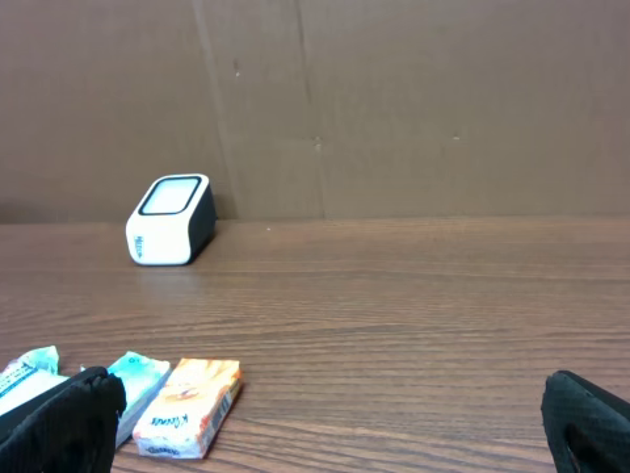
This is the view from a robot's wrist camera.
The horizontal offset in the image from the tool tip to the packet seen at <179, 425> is 11.1 centimetres to the left.
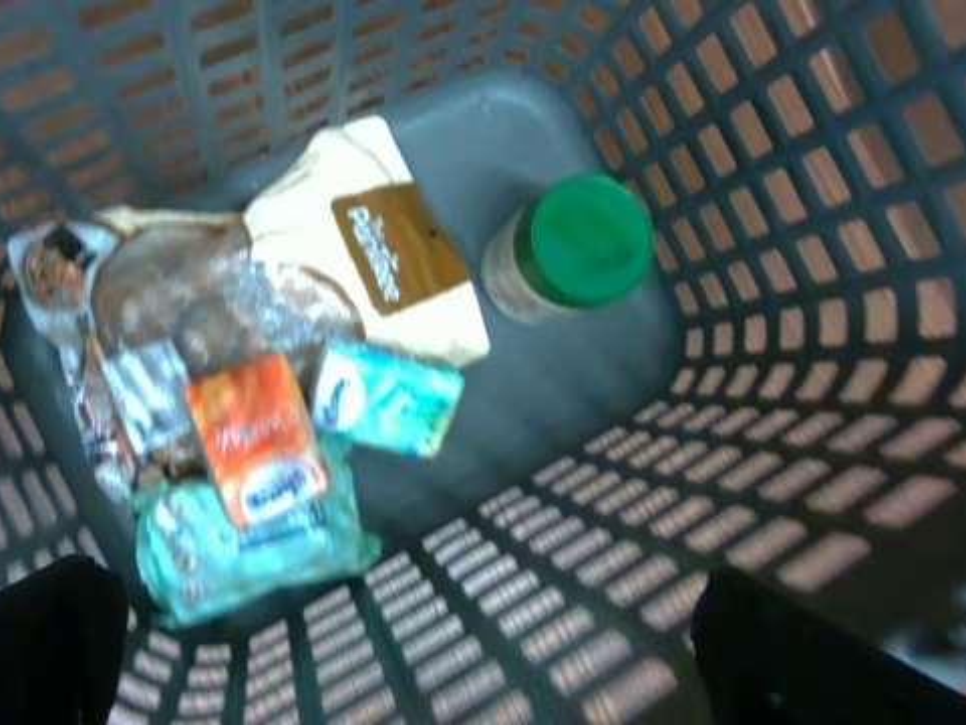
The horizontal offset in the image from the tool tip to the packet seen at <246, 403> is 7.6 centimetres to the left.
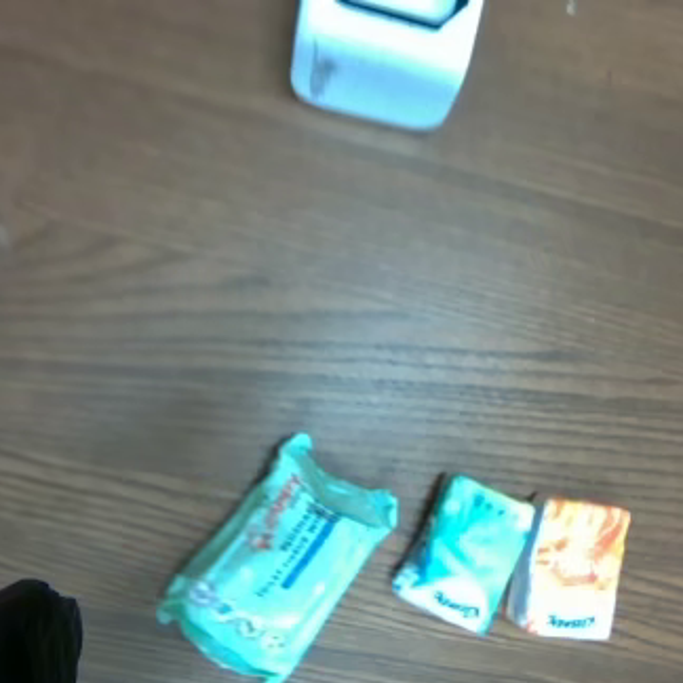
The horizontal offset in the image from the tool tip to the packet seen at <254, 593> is 7.1 centimetres to the left.
